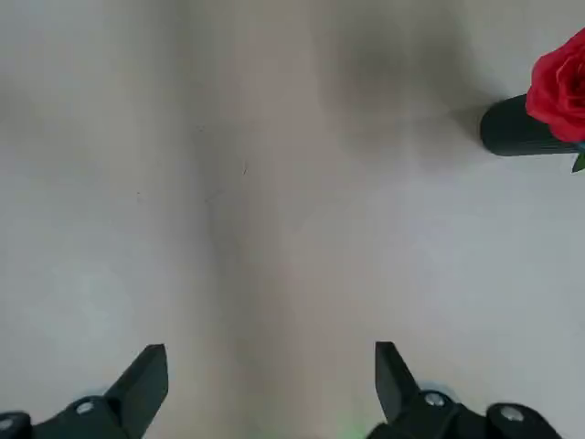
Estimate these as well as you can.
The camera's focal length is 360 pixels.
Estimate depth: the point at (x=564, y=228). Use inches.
24.9 in.
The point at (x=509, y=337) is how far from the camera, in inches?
26.1 in.
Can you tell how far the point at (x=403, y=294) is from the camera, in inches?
25.6 in.
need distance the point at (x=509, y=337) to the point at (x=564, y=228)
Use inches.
8.9 in.
